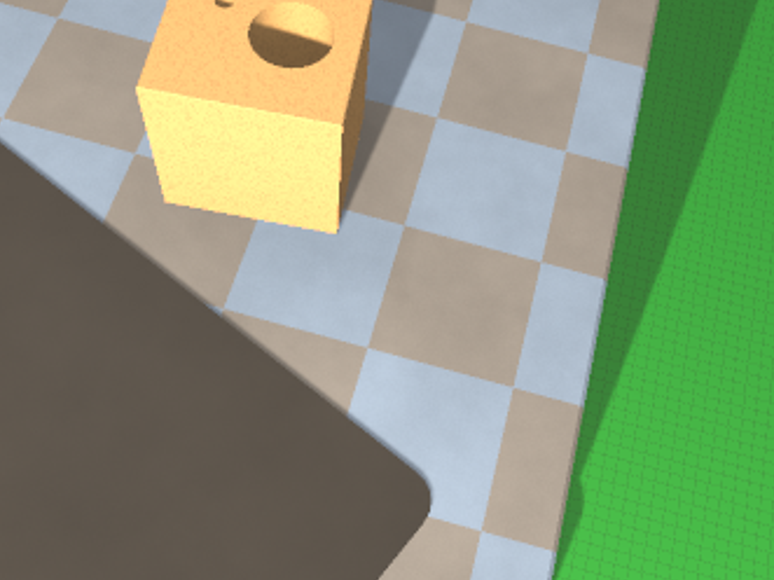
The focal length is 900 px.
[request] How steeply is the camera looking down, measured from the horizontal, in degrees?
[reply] ~61°
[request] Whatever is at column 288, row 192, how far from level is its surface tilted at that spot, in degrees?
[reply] ~90°
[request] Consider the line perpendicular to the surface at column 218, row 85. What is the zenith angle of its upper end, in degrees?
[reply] ~0°
